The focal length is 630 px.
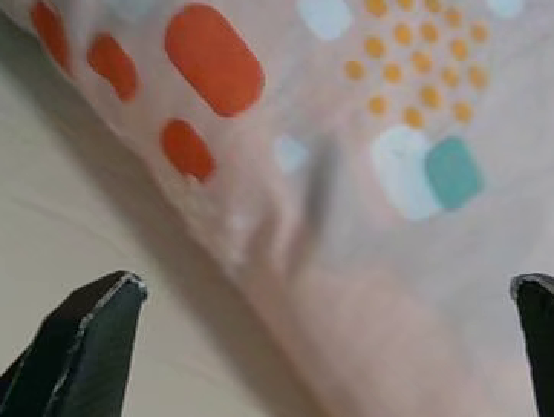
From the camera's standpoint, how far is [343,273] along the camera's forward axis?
23.2 centimetres

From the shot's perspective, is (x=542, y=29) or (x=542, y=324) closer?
(x=542, y=324)

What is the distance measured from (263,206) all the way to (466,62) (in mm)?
93

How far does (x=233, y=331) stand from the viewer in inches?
12.33

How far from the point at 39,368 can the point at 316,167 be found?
0.156 meters

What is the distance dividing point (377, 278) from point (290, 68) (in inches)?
3.22

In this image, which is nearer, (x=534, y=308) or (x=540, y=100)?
(x=534, y=308)

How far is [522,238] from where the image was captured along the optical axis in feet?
0.763

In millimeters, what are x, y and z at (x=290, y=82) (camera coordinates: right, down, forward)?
(5, -44, 221)

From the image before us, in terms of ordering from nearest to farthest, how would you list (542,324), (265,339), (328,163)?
1. (542,324)
2. (328,163)
3. (265,339)

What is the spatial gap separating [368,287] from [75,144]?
15.7 centimetres

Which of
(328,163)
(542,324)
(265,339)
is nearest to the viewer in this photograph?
(542,324)

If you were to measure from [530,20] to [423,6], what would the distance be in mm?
49

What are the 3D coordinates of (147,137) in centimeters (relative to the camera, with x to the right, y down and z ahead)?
(-5.3, -2.9, 25.6)

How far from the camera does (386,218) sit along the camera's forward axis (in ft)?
0.735

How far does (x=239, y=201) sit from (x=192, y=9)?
0.072m

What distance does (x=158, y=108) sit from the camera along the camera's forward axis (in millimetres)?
244

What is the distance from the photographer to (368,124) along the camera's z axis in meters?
0.223

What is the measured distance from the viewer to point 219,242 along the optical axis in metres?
0.267

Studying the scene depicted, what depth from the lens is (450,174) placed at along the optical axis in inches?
8.94

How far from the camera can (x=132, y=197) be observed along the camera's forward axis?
304 mm

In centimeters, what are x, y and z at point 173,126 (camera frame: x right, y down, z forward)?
(-4.0, -3.2, 24.4)

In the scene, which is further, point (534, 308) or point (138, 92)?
point (138, 92)
